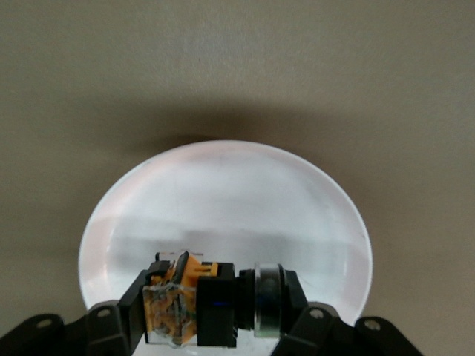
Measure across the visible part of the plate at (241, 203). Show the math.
Actual span ≈ 16.5 cm
Opposite edges: (89, 220), (368, 237)
Span in the image = √((368 - 89)² + (237 - 220)²) = 280 px
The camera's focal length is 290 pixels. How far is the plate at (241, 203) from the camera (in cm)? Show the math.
Depth = focal length × actual span / span in the image = 290 × 16.5 / 280 = 17.1 cm
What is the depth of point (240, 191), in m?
0.182
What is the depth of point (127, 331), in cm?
11.7
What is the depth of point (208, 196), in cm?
18.3
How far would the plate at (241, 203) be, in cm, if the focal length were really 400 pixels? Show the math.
Depth = focal length × actual span / span in the image = 400 × 16.5 / 280 = 23.6 cm
